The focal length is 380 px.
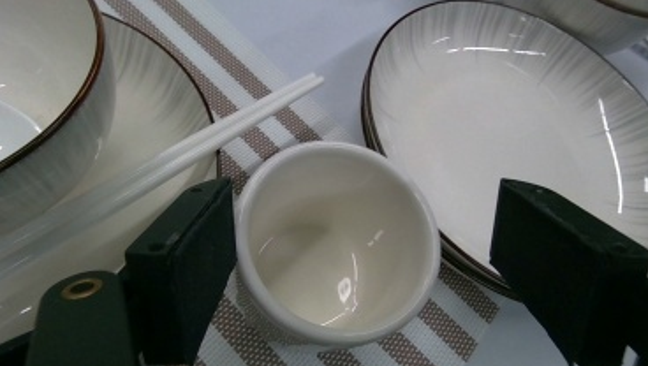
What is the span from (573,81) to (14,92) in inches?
11.95

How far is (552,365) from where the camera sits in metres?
0.180

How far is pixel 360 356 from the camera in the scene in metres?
0.164

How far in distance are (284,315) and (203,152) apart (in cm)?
8.0

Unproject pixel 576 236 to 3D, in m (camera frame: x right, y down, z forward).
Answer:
(0.048, 0.010, 0.071)

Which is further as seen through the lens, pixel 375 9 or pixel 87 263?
pixel 375 9

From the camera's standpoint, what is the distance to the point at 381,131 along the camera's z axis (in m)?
0.190

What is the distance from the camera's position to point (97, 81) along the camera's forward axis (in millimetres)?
117

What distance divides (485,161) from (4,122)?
0.739 ft

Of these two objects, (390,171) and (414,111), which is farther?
(414,111)

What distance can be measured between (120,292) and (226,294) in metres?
0.105

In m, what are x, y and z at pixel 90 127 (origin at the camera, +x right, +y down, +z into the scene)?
(-0.073, -0.017, 0.121)

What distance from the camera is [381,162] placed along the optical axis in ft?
0.421

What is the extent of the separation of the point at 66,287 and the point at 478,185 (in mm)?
192

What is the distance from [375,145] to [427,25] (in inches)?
3.94

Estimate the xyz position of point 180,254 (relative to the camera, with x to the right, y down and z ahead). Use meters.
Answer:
(-0.025, 0.013, 0.068)

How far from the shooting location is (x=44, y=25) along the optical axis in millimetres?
153

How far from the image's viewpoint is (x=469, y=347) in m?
0.175

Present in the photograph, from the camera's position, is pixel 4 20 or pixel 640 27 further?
pixel 640 27

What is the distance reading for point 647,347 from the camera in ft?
0.208

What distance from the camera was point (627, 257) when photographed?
0.064m

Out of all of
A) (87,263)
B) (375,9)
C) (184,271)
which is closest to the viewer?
(184,271)

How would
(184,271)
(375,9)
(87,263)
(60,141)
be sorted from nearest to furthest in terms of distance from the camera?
(184,271) → (60,141) → (87,263) → (375,9)
